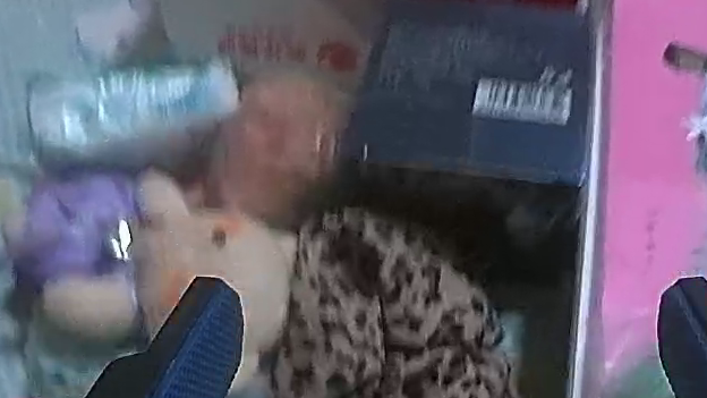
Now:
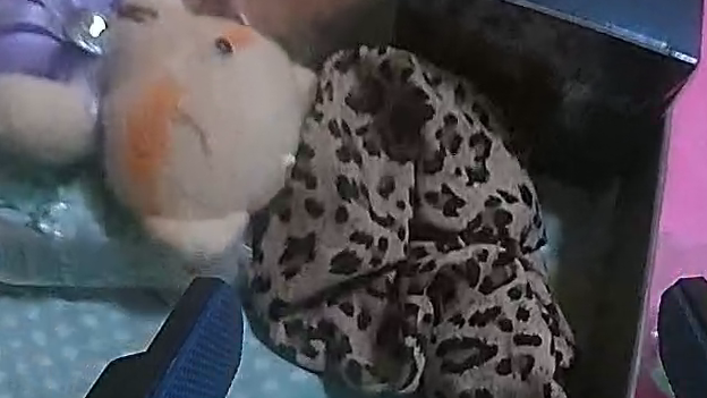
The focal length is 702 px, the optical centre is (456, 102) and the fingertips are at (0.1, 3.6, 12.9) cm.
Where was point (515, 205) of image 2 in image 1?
[466, 315]
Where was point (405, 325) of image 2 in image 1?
out of view
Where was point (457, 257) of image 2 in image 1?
[418, 365]
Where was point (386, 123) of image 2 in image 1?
[356, 267]
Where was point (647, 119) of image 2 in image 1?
[560, 230]
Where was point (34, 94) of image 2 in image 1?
[89, 290]
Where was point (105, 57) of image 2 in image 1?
[135, 262]
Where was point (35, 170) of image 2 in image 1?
[99, 346]
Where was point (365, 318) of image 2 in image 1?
out of view
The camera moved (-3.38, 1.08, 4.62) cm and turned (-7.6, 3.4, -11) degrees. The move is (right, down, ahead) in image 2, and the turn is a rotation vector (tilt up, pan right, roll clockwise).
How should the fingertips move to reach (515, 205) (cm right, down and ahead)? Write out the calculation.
Match in image 1: (466, 315)
Lens distortion: small
Without the rotation = (466, 315) rotated by (7.6, -3.4, 11) degrees = (394, 212)
Parallax in x = 394 − 515 = -121 px
Pixels from centre = 394 − 456 = -62 px
Depth = (focal length × move right − pixels from centre × move ahead) ÷ parallax = (702 × (-3.38) − (-62) × 4.62) ÷ (-121) = (-2372.76 − (-286.44)) ÷ (-121) = -2086.32 ÷ (-121) = 17.2 cm
Right of the camera = (x − centre x) × depth ÷ focal length = (515 − 456) × 17.2 ÷ 702 = 1.4 cm
Down from the camera = (y − centre y) × depth ÷ focal length = (205 − 102) × 17.2 ÷ 702 = 2.5 cm
From the fingertips = (right, down, depth) − fingertips = (1.4, 2.5, 17.2) − (0.1, 3.6, 12.9) = (1.3, -1.1, 4.3) cm
If I closed now, would that point be between the fingertips? no
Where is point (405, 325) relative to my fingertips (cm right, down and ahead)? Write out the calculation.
Match in image 1: out of view, so can't triangulate
Depth ≈ 14.6 cm
Right of the camera ≈ -1.1 cm
Down from the camera ≈ 4.8 cm
From the fingertips = (right, down, depth) − fingertips = (-1.1, 4.8, 14.6) − (0.1, 3.6, 12.9) = (-1.2, 1.2, 1.7) cm
If I closed now, would that point be between the fingertips? maybe
